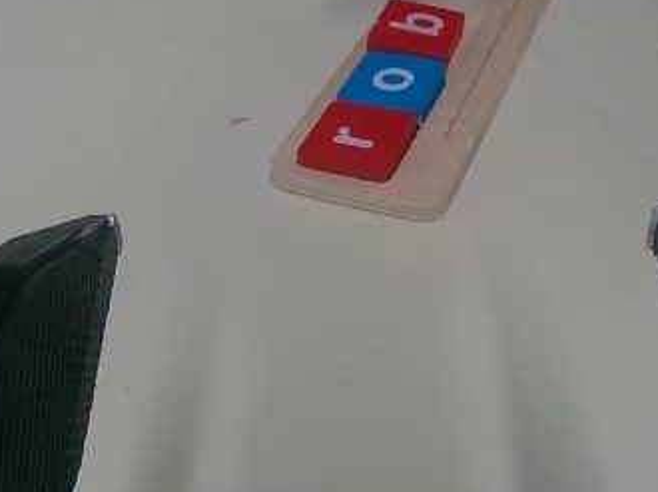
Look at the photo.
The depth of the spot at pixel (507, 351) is 0.202 meters.
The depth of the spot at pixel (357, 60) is 0.301 meters.
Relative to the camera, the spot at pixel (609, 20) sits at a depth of 0.300 meters.
